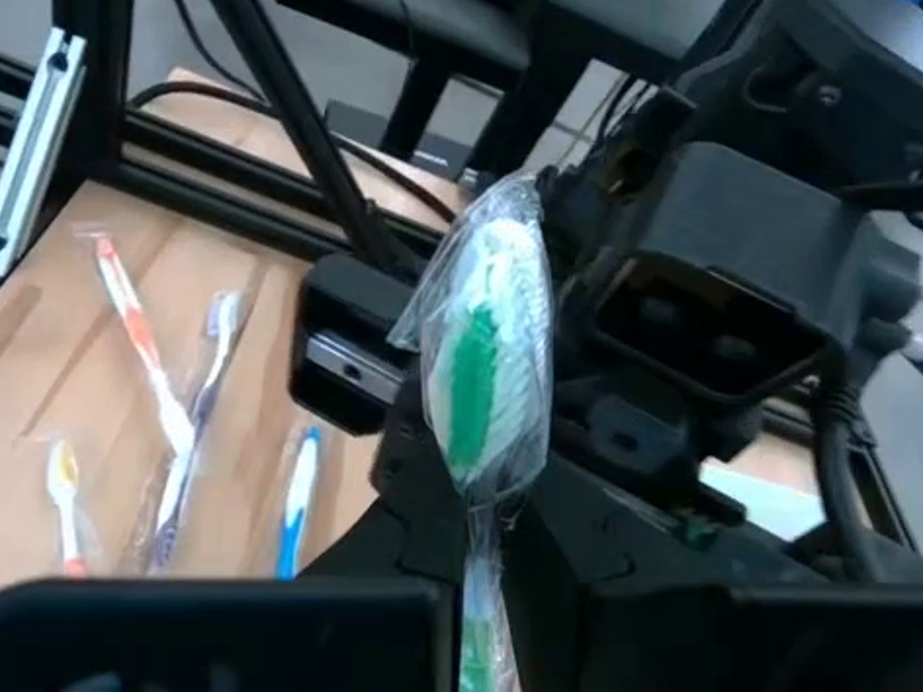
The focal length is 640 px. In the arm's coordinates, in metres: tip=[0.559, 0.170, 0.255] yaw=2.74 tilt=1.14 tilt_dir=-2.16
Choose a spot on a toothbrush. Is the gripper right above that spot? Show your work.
Toothbrush: pixel (476, 388)
Spot straight below the gripper: below the image
Offset right in the image ≈ -0.013 m
Offset up in the image ≈ -0.010 m (measured in the arm's xy plane; from this camera angle, the point appears above the landing spot)
Image right, in the arm's axes = (cos(yaw), sin(yaw)) = (cos(2.74), sin(2.74)) = (-0.920, 0.391)
Image up, in the arm's axes = (-sin(yaw), cos(yaw)) = (-0.391, -0.920)
Move = offset right · image right + offset up · image up = -0.013 · (-0.920, 0.391) + (-0.010) · (-0.391, -0.920) = (0.016, 0.004) m
Goal = tip + move = (0.559, 0.170) + (0.016, 0.004) = (0.575, 0.174) m
Length of the move = √(0.016² + 0.004²) = 0.016 m
Lined up (within 0.02 m)? 0.016 < 0.02, so yes
